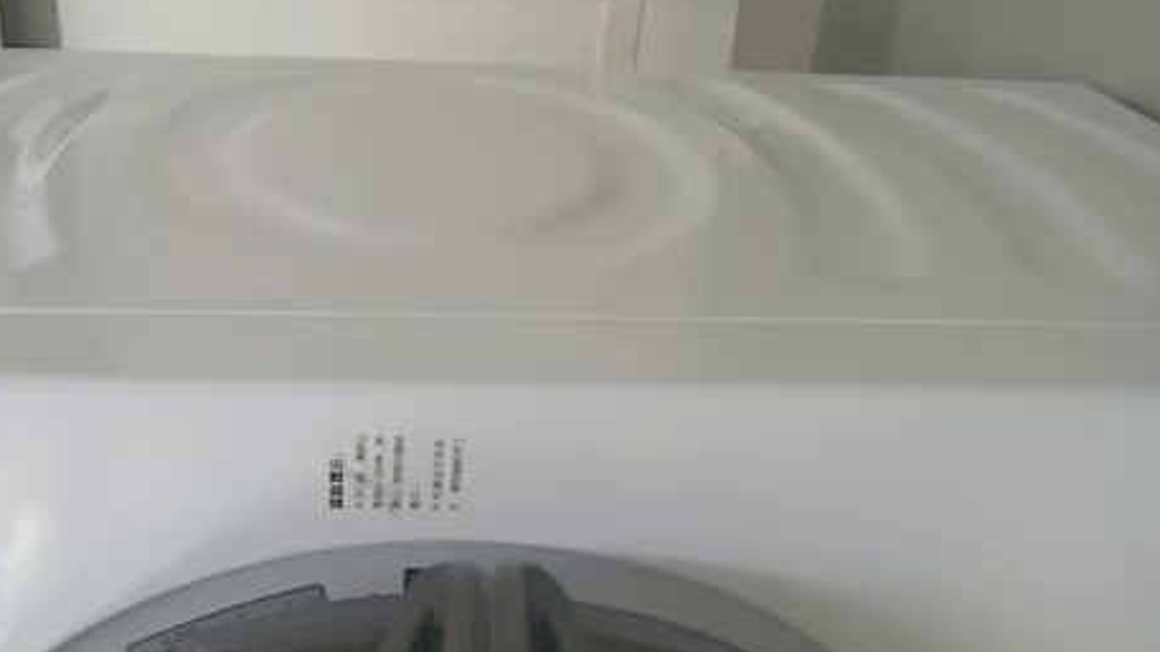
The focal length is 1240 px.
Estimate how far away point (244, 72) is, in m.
0.670
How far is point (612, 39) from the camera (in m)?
1.030
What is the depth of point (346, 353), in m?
0.407
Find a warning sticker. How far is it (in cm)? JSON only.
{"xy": [392, 470], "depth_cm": 40.4}
